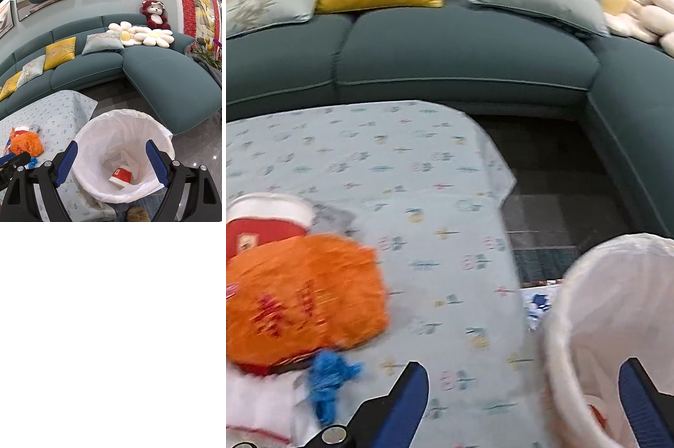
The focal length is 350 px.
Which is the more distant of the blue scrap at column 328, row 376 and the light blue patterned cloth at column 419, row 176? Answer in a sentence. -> Ranking the blue scrap at column 328, row 376 and the light blue patterned cloth at column 419, row 176 by depth, the farther comes out as the light blue patterned cloth.
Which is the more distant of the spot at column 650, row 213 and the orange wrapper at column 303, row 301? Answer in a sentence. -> Ranking the spot at column 650, row 213 and the orange wrapper at column 303, row 301 by depth, the farther comes out as the spot at column 650, row 213.
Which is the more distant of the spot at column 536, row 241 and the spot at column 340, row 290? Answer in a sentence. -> Ranking the spot at column 536, row 241 and the spot at column 340, row 290 by depth, the farther comes out as the spot at column 536, row 241.
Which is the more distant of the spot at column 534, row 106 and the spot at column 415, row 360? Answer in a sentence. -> Ranking the spot at column 534, row 106 and the spot at column 415, row 360 by depth, the farther comes out as the spot at column 534, row 106.
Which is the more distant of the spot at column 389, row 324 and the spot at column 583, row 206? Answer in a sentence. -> Ranking the spot at column 389, row 324 and the spot at column 583, row 206 by depth, the farther comes out as the spot at column 583, row 206.
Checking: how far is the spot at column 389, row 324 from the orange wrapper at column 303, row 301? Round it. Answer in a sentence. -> The straight-line distance between the spot at column 389, row 324 and the orange wrapper at column 303, row 301 is 0.07 m.
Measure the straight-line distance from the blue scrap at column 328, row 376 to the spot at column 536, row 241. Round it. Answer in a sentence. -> From the blue scrap at column 328, row 376 to the spot at column 536, row 241 it is 0.75 m.
